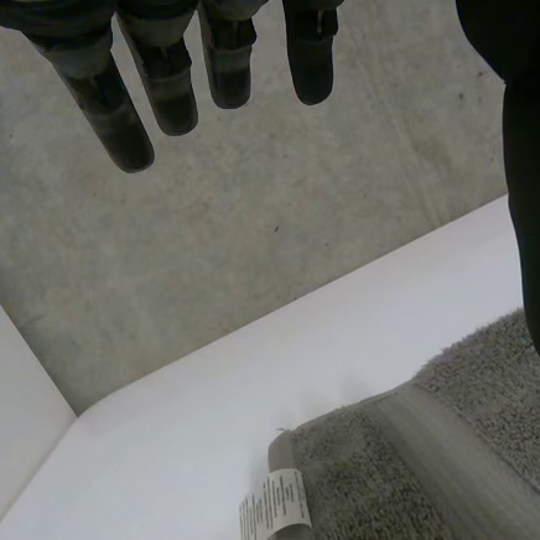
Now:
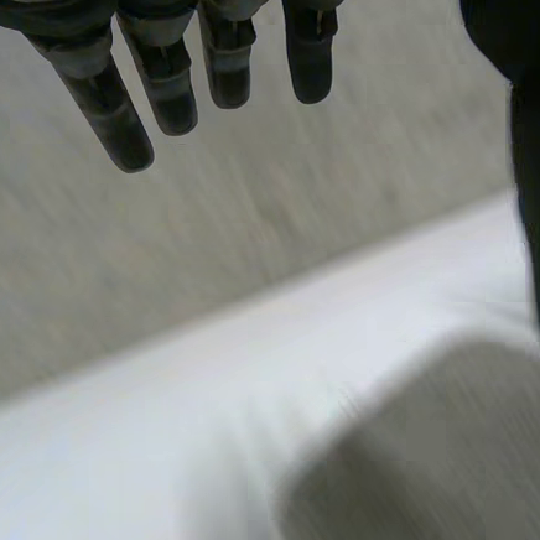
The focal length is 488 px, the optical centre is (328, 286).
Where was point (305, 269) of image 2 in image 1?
[465, 207]
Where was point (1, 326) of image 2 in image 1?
[189, 280]
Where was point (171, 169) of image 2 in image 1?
[329, 115]
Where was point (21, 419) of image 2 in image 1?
[217, 358]
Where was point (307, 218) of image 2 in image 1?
[464, 153]
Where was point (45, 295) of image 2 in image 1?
[224, 248]
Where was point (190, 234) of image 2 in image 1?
[350, 180]
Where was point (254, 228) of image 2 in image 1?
[411, 168]
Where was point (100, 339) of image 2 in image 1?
[274, 289]
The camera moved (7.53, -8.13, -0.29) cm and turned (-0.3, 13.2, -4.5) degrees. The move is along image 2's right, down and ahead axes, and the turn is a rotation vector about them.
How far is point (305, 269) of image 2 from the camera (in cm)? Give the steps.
Match in image 1: (465, 207)
Lens distortion: small
With the camera's turn undone = (465, 207) rotated by (0.3, -13.2, 4.5) degrees = (355, 214)
Disparity in y = 214 - 269 = -55 px
Pixels from centre = 214 - 286 = -72 px
Depth = (focal length * move down - pixels from centre * move ahead) / disparity = (488 * (-8.13) - (-72) * (-0.29)) / (-55) = (-3967.44 - 20.88) / (-55) = -3988.32 / (-55) = 72.5 cm
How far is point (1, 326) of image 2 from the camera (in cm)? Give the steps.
Match in image 1: (189, 280)
Lens distortion: small
With the camera's turn undone = (189, 280) rotated by (0.3, -13.2, 4.5) degrees = (58, 260)
Disparity in y = 260 - 326 = -66 px
Pixels from centre = 260 - 286 = -26 px
Depth = (focal length * move down - pixels from centre * move ahead) / disparity = (488 * (-8.13) - (-26) * (-0.29)) / (-66) = (-3967.44 - 7.54) / (-66) = -3974.98 / (-66) = 60.2 cm
